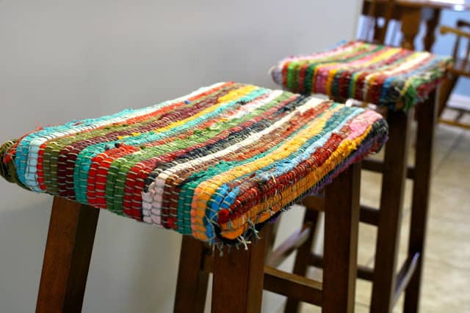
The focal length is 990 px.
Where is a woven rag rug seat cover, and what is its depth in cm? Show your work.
Location: (365, 73)
Edge pixels: (271, 72), (443, 76)
Size in the image = sqrt((443 - 271)**2 + (76 - 72)**2) = 172 px
Real size ~ 39.2 cm
Distance from the camera = focal length * real size / size in the image = 990 * 39.2 / 172 = 225.6 cm
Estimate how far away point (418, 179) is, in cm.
287.8
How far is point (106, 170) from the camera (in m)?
1.532
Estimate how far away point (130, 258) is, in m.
2.225
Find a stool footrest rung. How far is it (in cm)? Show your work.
Location: (363, 215)
Edge pixels: (303, 199), (378, 217)
Size in the image = sqrt((378 - 303)**2 + (217 - 199)**2) = 77 px
Real size ~ 20.7 cm
Distance from the camera = focal length * real size / size in the image = 990 * 20.7 / 77 = 266.1 cm
